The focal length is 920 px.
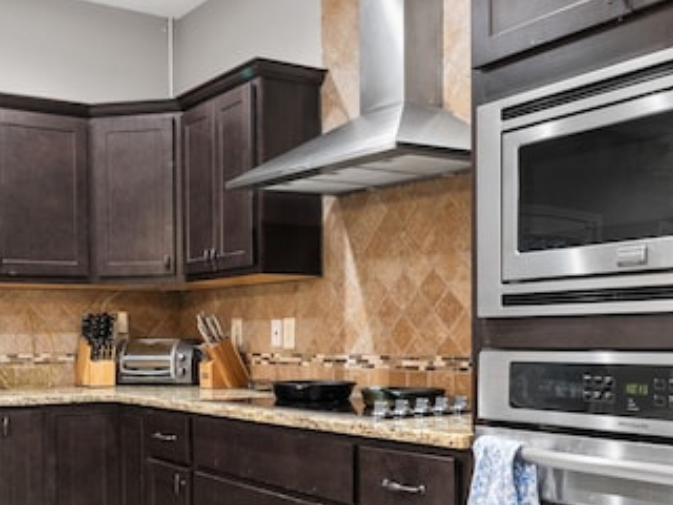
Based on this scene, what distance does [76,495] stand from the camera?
3.76 meters

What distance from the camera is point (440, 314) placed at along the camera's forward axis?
3.26 meters

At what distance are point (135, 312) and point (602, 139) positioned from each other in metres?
3.30

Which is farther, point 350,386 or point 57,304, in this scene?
point 57,304

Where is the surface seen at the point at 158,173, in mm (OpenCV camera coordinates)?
(-842, -371, 4326)

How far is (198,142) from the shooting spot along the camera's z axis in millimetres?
4184

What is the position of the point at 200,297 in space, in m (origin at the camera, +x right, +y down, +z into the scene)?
(-0.71, 0.24, 4.75)

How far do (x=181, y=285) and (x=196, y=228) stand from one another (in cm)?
35

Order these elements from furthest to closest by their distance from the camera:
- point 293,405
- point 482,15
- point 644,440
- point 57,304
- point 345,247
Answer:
point 57,304 > point 345,247 > point 293,405 > point 482,15 > point 644,440

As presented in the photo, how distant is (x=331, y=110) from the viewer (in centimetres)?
393

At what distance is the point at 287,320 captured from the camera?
13.4ft

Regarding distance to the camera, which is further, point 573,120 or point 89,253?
point 89,253

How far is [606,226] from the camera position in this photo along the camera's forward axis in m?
1.90

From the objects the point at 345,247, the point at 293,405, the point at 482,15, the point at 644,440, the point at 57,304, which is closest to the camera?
the point at 644,440

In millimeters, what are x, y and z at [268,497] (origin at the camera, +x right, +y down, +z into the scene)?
(-220, 789, 2895)

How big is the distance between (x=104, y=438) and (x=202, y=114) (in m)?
1.51

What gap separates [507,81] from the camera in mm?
2187

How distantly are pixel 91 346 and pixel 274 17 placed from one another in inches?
69.8

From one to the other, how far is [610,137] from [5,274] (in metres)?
3.00

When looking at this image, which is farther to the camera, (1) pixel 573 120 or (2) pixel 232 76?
(2) pixel 232 76

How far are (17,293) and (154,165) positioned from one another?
0.94 metres

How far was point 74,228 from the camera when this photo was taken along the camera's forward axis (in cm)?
430

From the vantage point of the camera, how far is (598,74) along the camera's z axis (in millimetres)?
1945
